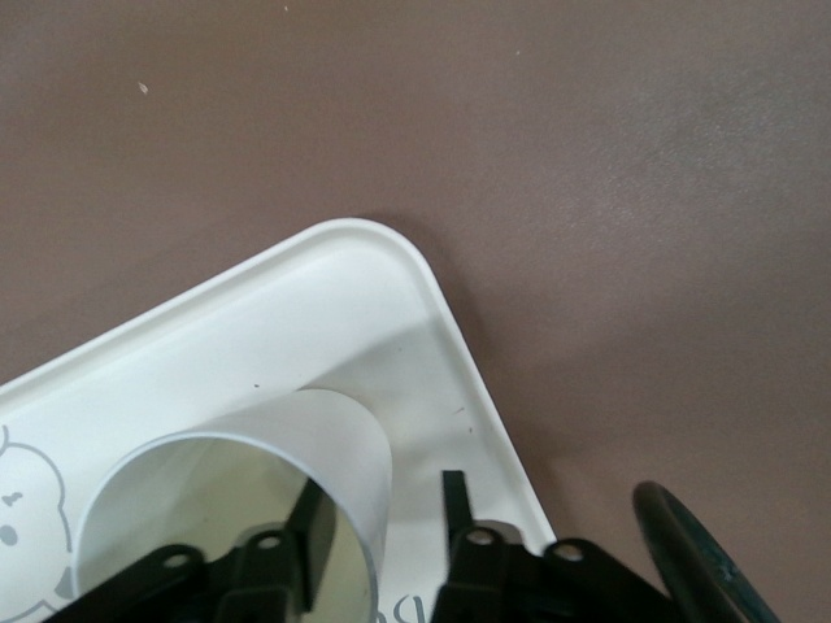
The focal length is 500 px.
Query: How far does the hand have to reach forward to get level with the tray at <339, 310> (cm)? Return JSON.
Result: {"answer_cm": 3.5}
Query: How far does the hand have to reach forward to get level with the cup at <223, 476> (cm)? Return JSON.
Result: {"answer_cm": 1.7}
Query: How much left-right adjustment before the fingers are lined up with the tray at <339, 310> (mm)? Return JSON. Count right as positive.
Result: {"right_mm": -19}
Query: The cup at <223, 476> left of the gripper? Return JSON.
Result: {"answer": true}
